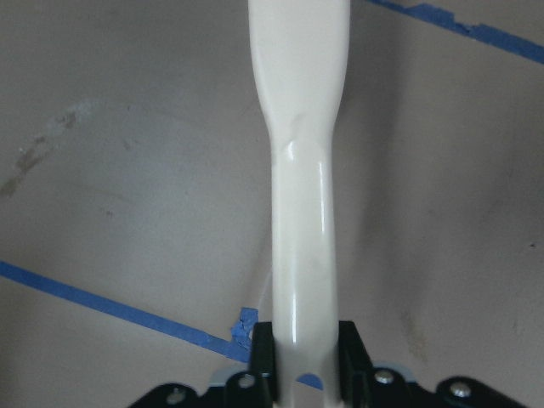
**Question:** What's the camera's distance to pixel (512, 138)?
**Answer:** Looks like 25.8 cm.

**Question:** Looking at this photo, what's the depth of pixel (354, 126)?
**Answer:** Maybe 26.5 cm.

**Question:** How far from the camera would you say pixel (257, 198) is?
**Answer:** That's 27.4 cm.

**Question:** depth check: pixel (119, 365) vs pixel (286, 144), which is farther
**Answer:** Pixel (119, 365) is the more distant one.

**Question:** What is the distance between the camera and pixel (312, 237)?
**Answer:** Around 14.4 cm.

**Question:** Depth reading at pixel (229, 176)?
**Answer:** About 27.4 cm from the camera.

